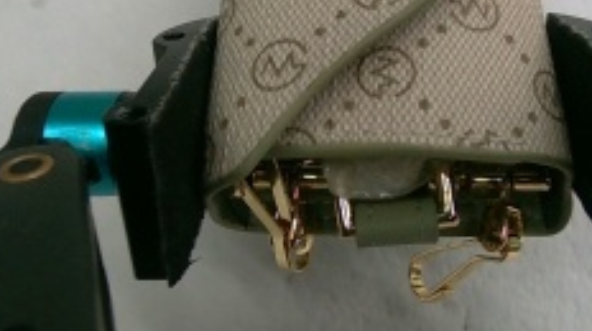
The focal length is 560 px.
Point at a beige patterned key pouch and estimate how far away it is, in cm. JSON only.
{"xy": [381, 82], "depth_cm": 8.8}
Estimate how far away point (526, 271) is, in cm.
12.0
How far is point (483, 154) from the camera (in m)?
0.08
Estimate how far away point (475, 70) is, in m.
0.09
